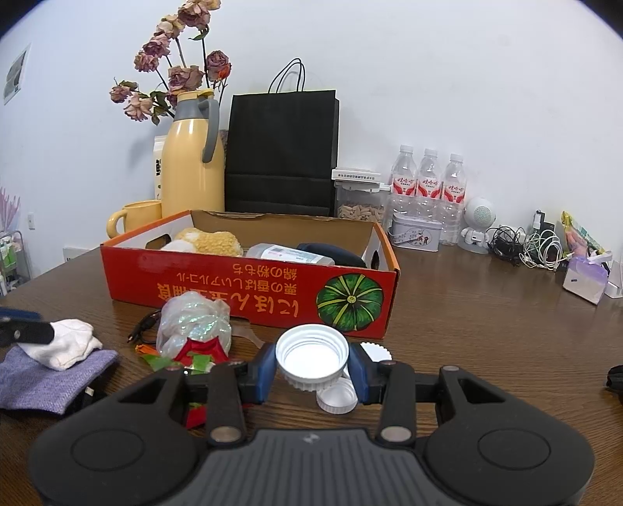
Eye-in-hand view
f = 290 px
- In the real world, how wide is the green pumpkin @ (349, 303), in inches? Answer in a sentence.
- The width across the green pumpkin @ (349, 303) works out to 2.3 inches.
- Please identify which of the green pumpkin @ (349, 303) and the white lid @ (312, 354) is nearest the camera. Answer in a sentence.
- Between the green pumpkin @ (349, 303) and the white lid @ (312, 354), the lens is nearest to the white lid.
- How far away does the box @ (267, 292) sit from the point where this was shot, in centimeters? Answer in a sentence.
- The camera sees the box @ (267, 292) at a depth of 26.1 centimeters.
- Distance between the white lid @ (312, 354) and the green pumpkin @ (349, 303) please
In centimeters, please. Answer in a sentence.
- Going straight from the white lid @ (312, 354) to the green pumpkin @ (349, 303) covers 11.7 centimeters.
